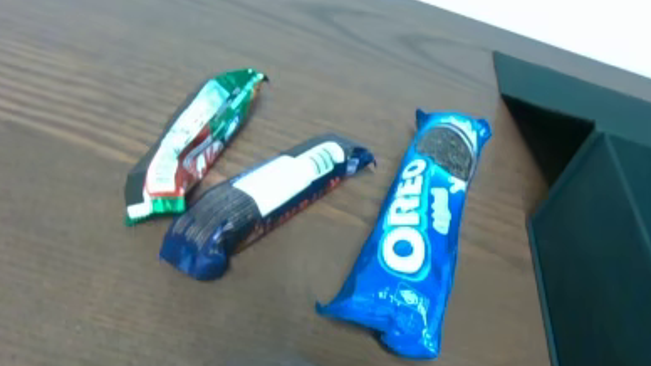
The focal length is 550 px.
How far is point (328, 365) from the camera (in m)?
0.254
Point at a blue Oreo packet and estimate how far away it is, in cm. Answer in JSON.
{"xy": [391, 299], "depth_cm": 24.9}
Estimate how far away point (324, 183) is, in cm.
31.3
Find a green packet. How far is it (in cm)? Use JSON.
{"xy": [208, 118], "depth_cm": 30.1}
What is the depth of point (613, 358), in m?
0.246
